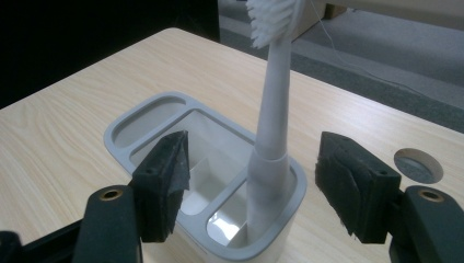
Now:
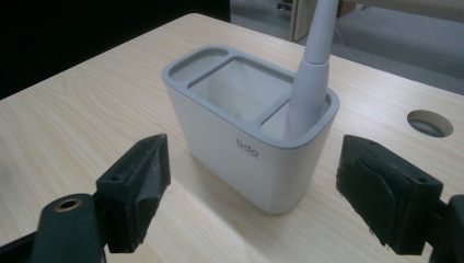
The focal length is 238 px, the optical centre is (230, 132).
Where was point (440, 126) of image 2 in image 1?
[429, 166]
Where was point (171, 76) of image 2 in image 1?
[115, 137]
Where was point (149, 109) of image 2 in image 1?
hidden
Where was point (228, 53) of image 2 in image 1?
[186, 103]
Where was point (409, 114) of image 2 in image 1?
[397, 153]
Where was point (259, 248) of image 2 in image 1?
out of view
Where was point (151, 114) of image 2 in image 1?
hidden
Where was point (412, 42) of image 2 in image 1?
[403, 45]
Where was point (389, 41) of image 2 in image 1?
[380, 44]
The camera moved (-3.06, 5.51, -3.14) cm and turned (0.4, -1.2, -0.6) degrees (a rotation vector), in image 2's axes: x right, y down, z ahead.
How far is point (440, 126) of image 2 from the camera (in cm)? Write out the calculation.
Match in image 1: (429, 166)
Lens distortion: small
Without the rotation = (429, 166) rotated by (-0.4, 1.2, 0.6) degrees = (437, 170)
Parallax in y = 170 - 126 = 44 px
Pixels from centre = 170 - 132 = 38 px
Depth = (focal length · move down - pixels from centre · move ahead) / parallax = (238 · 5.51 - 38 · (-3.14)) / 44 = (1311.38 - (-119.32)) / 44 = 1430.7 / 44 = 32.5 cm
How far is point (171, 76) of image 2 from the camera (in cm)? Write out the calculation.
Match in image 1: (115, 137)
Lens distortion: small
Without the rotation = (115, 137) rotated by (-0.4, 1.2, 0.6) degrees = (121, 137)
Parallax in y = 137 - 76 = 61 px
Pixels from centre = 137 - 132 = 5 px
Depth = (focal length · move down - pixels from centre · move ahead) / parallax = (238 · 5.51 - 5 · (-3.14)) / 61 = (1311.38 - (-15.7)) / 61 = 1327.08 / 61 = 21.8 cm
